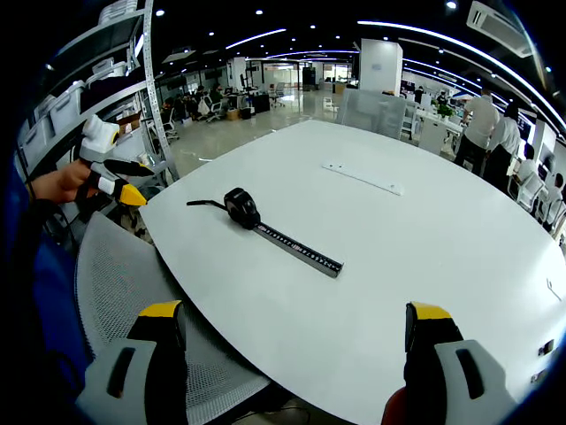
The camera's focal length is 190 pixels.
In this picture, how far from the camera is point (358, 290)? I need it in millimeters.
313mm
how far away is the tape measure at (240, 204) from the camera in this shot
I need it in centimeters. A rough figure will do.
41cm
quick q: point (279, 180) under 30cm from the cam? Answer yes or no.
No
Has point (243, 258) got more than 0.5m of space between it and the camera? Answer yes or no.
No
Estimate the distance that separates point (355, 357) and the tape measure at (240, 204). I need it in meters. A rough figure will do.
0.38m
